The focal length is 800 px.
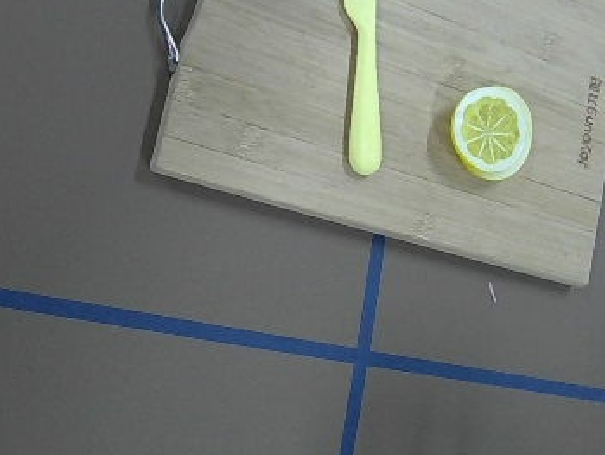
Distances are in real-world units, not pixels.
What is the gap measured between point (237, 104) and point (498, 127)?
180 mm

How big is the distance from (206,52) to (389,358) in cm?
23.2

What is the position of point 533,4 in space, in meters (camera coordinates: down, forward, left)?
(-0.163, 0.582, -0.168)

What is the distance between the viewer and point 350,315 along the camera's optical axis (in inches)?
20.82

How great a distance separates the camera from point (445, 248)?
1.790ft

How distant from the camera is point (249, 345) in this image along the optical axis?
1.643 ft

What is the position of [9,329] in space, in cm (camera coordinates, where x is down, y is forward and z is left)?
(5.6, 44.8, 16.2)

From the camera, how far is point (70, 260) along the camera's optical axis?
462 millimetres

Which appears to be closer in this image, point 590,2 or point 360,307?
point 360,307

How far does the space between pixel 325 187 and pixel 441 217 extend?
0.09 meters

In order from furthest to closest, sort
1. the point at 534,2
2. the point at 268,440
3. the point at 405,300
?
the point at 534,2 > the point at 405,300 > the point at 268,440

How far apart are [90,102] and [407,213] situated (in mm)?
212

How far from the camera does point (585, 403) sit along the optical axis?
0.60m

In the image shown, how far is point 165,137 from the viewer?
47.2cm

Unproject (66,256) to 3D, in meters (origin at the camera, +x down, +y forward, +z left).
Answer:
(0.017, 0.461, 0.134)

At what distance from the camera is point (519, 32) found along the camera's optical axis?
0.57 metres

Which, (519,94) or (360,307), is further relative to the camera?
(519,94)

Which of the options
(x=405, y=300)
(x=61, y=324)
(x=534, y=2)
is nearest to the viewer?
(x=61, y=324)

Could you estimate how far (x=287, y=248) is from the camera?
514 mm

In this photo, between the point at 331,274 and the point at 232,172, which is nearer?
the point at 232,172

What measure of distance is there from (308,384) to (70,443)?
0.486 feet

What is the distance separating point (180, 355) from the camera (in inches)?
19.06

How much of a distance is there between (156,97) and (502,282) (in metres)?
0.28
